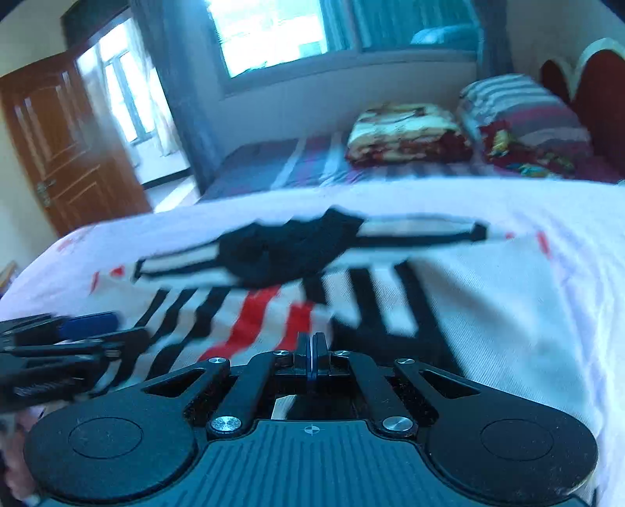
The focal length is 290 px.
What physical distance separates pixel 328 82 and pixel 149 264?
4.972ft

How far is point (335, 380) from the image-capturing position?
0.306ft

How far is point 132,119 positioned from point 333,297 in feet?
13.386

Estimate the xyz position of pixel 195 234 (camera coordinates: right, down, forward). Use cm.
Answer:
(-15.0, -4.5, 34.7)

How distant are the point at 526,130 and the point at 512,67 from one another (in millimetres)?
728

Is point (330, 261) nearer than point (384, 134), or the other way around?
point (330, 261)

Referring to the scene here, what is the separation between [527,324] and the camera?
0.501ft

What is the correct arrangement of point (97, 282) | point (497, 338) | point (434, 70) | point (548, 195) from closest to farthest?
point (497, 338)
point (548, 195)
point (97, 282)
point (434, 70)

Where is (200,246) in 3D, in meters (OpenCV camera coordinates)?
(-0.128, -0.027, 0.315)

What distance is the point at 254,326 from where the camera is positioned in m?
0.207

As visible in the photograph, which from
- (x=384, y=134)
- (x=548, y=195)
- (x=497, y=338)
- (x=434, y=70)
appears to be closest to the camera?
(x=497, y=338)

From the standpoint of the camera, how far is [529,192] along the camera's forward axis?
10.85 inches

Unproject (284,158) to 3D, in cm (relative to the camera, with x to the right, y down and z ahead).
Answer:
(-13.8, -53.8, 133.1)

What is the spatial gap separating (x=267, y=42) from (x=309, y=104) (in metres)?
0.545

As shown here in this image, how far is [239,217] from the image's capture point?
353mm

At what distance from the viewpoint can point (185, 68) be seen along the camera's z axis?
1.296 m

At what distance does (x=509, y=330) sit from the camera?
0.154 meters

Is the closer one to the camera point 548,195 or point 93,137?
point 548,195

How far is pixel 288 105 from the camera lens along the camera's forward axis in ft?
4.865

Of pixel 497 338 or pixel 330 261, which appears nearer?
pixel 497 338

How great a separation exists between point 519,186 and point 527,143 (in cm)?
85.0

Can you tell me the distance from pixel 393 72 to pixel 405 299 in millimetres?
1596

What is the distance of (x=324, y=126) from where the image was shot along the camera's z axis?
1.524 metres
